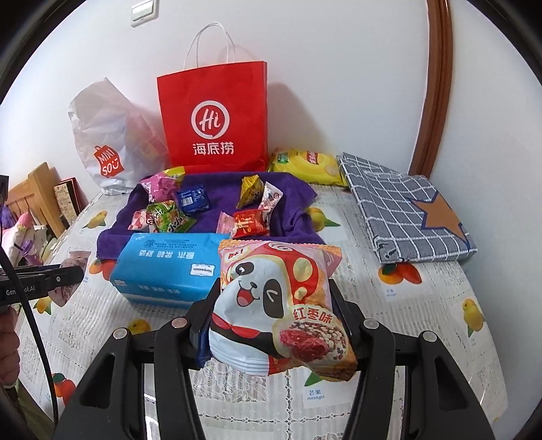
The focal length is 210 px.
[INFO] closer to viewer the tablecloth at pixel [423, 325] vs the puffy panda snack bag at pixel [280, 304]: The puffy panda snack bag.
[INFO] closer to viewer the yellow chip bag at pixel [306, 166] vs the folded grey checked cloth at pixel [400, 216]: The folded grey checked cloth.
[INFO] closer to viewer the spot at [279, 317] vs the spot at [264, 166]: The spot at [279, 317].
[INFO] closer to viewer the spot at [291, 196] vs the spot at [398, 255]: The spot at [398, 255].
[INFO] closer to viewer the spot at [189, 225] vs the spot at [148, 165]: The spot at [189, 225].
